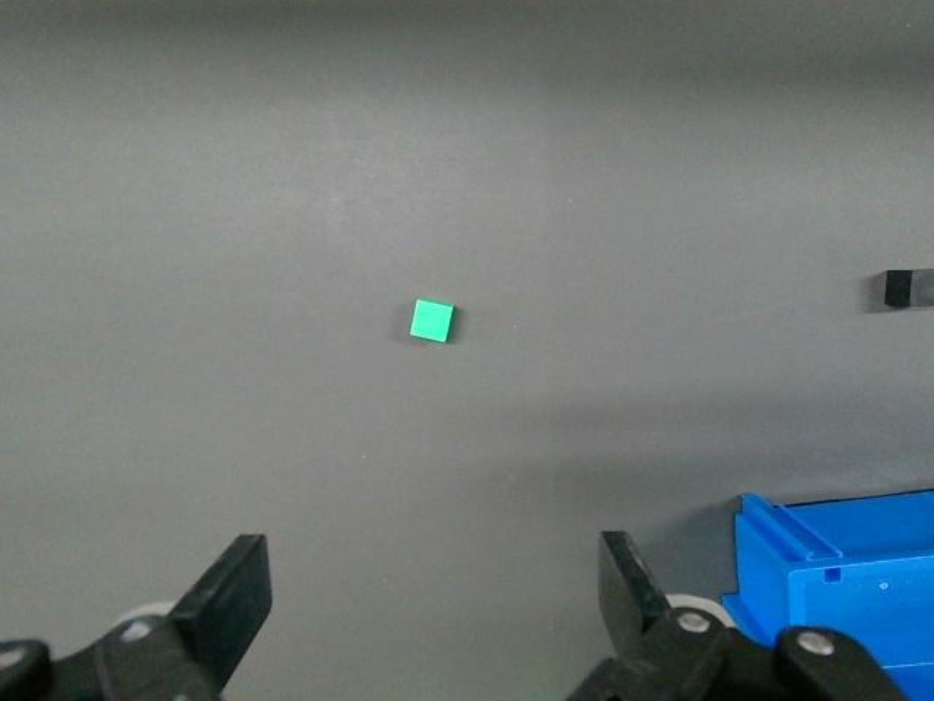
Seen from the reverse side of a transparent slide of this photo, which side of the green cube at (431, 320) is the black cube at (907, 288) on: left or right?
left

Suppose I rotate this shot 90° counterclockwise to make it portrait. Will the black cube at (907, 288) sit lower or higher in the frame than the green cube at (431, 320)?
higher

